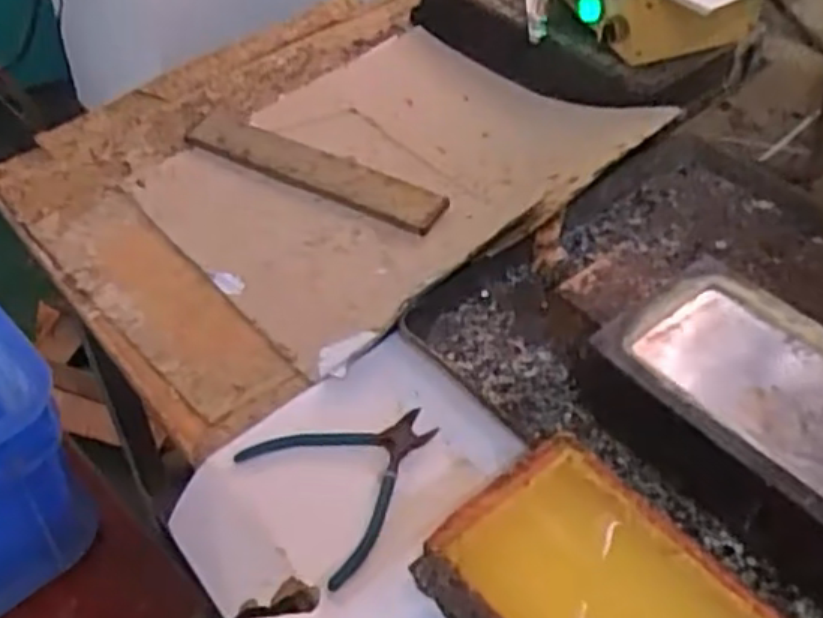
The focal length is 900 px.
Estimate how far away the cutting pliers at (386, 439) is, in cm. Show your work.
Edges: (233, 458), (439, 430)
Physical size across the view ≈ 15.3 cm
Size in pixels = √((439 - 233)² + (458 - 430)²) = 208 px
Distance = focal length × physical size / size in pixels = 900 × 15.3 / 208 = 66.2 cm
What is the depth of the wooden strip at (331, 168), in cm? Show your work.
Edges: (197, 123), (439, 218)
Physical size across the view ≈ 27.2 cm
Size in pixels = √((439 - 197)² + (218 - 123)²) = 260 px
Distance = focal length × physical size / size in pixels = 900 × 27.2 / 260 = 94.2 cm
